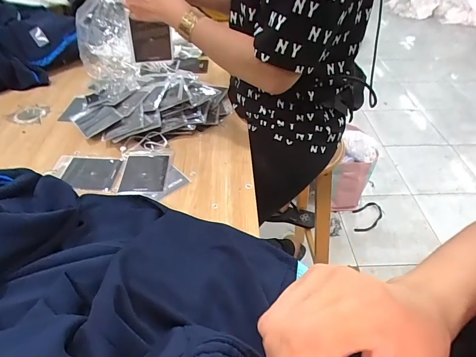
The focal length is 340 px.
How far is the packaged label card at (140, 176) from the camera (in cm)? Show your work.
Edge pixels: (118, 191), (169, 156)
Real size ≈ 11.5 cm
Size in the image = sqrt((169 - 118)^2 + (191 - 156)^2) = 62 px
Depth = focal length * real size / size in the image = 340 * 11.5 / 62 = 63.1 cm
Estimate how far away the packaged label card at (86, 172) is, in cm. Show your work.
Edge pixels: (51, 171), (117, 175)
Real size ≈ 12.3 cm
Size in the image = sqrt((117 - 51)^2 + (175 - 171)^2) = 66 px
Depth = focal length * real size / size in the image = 340 * 12.3 / 66 = 63.4 cm
